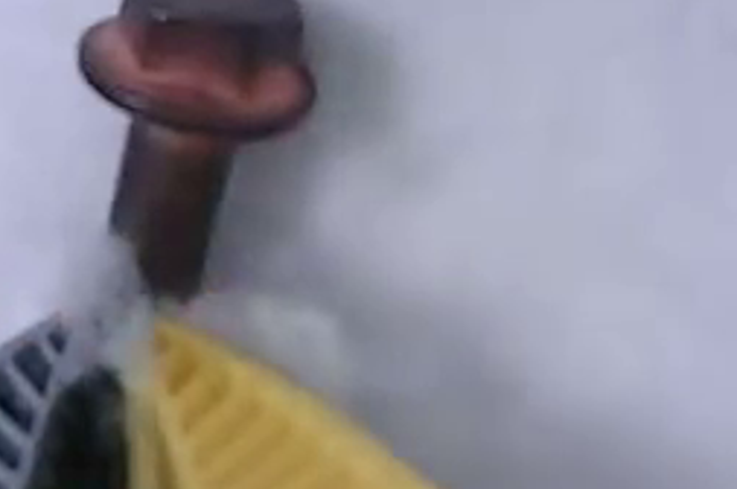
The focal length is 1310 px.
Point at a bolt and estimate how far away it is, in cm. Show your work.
Location: (196, 56)
Endpoints: (79, 52), (235, 150)
Apparent span = sqrt((235 - 79)^2 + (150 - 52)^2) = 184 px
Physical span: about 1.6 cm
Depth = focal length * physical span / apparent span = 1310 * 1.6 / 184 = 11.4 cm
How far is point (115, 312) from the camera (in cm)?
12.3
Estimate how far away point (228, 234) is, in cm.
13.3
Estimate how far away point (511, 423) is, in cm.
12.9
